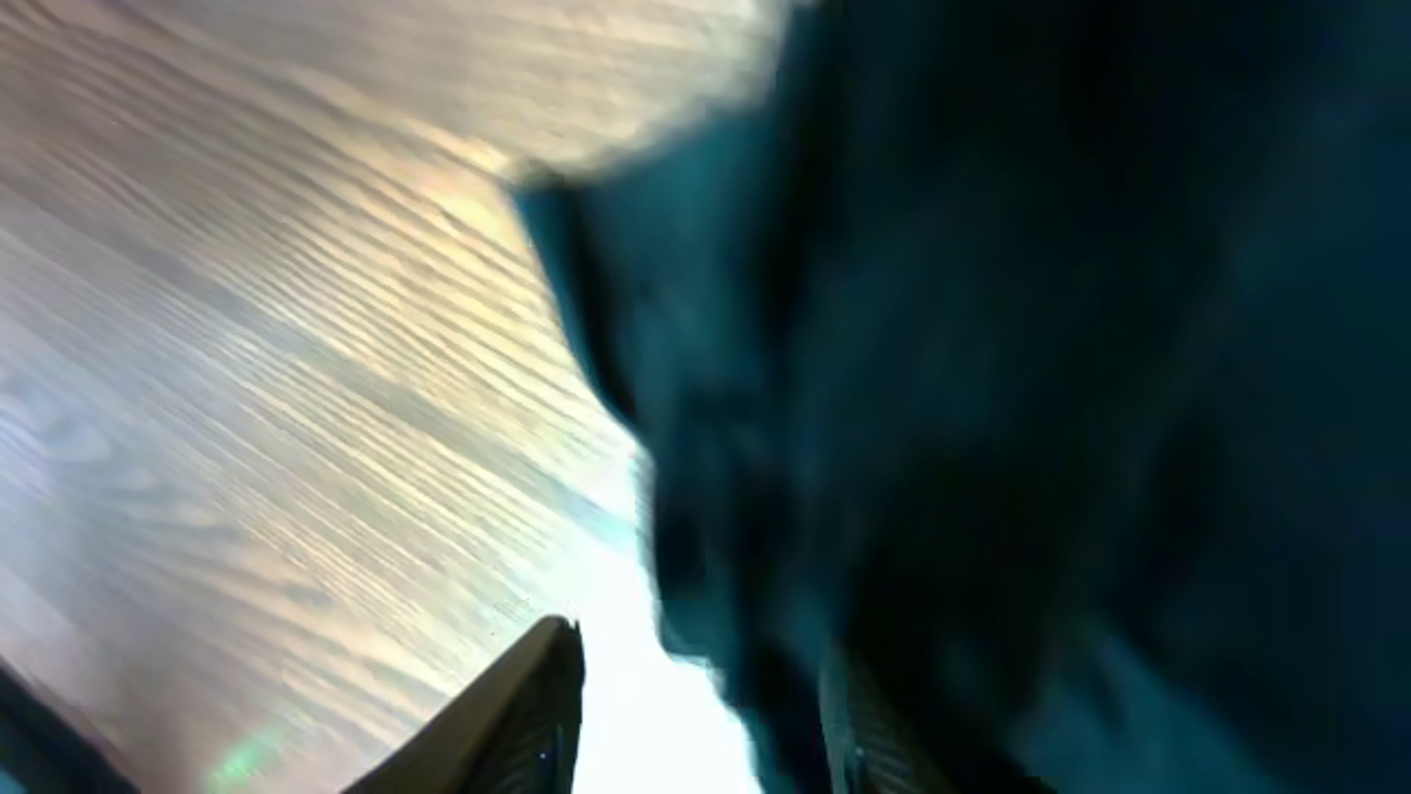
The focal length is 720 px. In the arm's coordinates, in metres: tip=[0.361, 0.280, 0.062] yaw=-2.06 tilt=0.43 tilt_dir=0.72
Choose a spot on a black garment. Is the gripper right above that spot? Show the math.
Black garment: pixel (986, 329)
Going straight down, the gripper lands at: (824, 472)
Error right in the picture ≈ 0.030 m
Error up in the picture ≈ 0.034 m
Picture right, in the arm's axes = (cos(yaw), sin(yaw)) = (cos(-2.06), sin(-2.06)) = (-0.470, -0.883)
Picture up, in the arm's axes = (-sin(yaw), cos(yaw)) = (0.883, -0.470)
Move = error right × picture right + error up × picture up = 0.030 × (-0.470, -0.883) + 0.034 × (0.883, -0.470) = (0.016, -0.042) m
Target = tip + move = (0.361, 0.280) + (0.016, -0.042) = (0.377, 0.238) m
Length of the move = √(0.016² + (-0.042)²) = 0.045 m
Lined up (within 0.02 m)? 0.045 ≥ 0.02, so no
